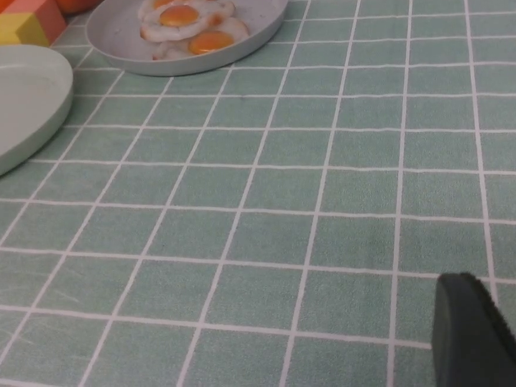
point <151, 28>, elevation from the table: 0.8 inches
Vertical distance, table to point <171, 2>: 0.8 inches
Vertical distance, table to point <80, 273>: 0.0 inches
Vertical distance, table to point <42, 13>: 1.3 inches
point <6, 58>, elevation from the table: 0.6 inches
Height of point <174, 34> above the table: 0.7 inches
